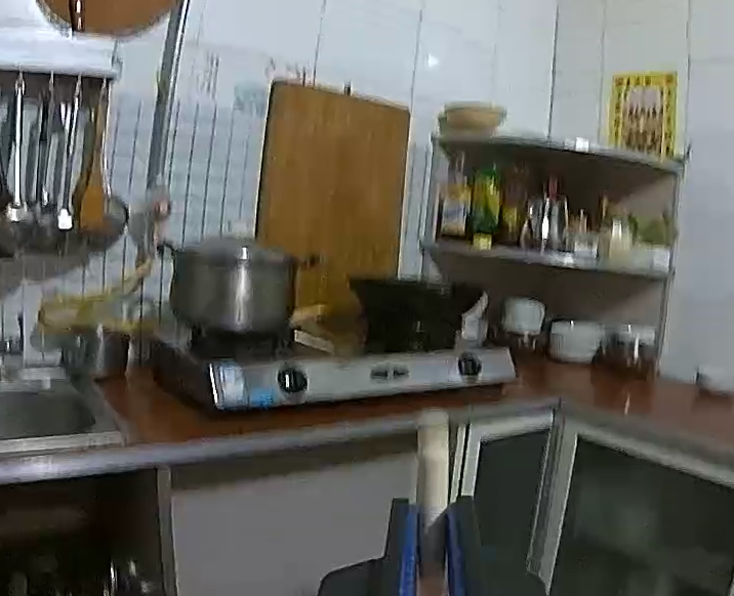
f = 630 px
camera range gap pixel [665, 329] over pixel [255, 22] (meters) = 0.28
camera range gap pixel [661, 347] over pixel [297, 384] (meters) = 0.69
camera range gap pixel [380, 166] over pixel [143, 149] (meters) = 0.37
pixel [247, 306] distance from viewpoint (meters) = 1.13
